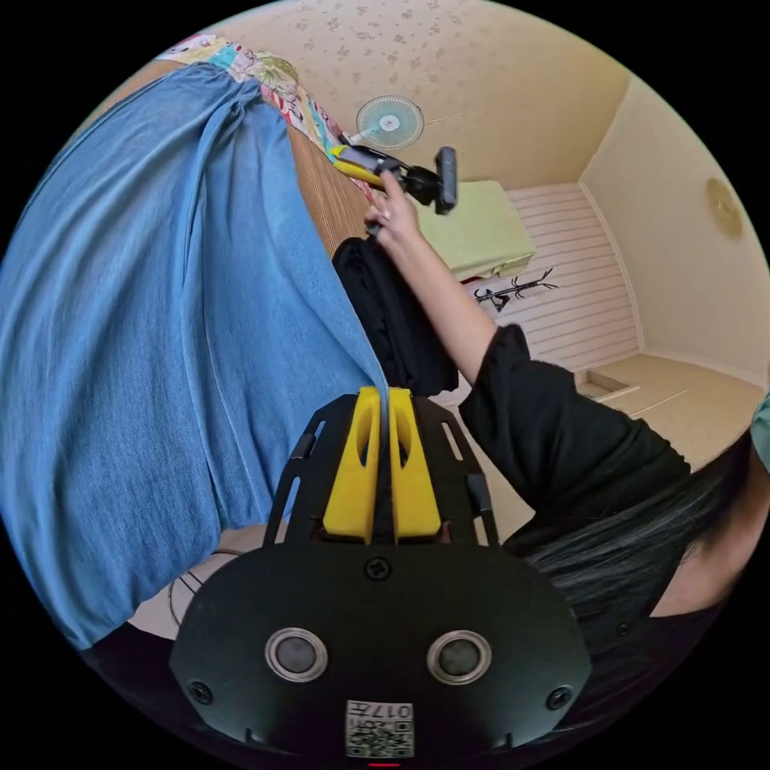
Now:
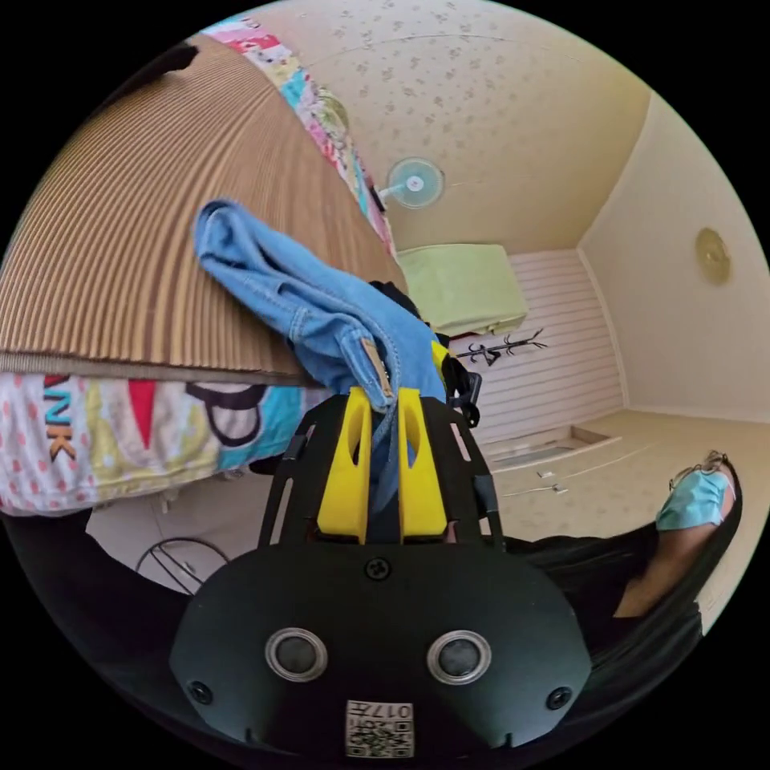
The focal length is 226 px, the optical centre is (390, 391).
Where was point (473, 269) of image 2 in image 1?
[469, 208]
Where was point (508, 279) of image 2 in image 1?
[509, 217]
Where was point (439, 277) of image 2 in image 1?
[433, 221]
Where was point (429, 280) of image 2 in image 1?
[422, 225]
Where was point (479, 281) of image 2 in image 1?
[477, 220]
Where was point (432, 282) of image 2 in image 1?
[426, 227]
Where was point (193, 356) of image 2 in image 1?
moved
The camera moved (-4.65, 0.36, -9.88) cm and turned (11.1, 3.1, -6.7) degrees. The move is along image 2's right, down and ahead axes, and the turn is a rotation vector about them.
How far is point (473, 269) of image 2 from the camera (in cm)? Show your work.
In image 1: (469, 208)
Lens distortion: too large to triangulate
Estimated depth ≈ 199.6 cm
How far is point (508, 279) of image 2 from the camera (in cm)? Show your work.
In image 1: (509, 217)
Lens distortion: too large to triangulate
Estimated depth ≈ 199.9 cm
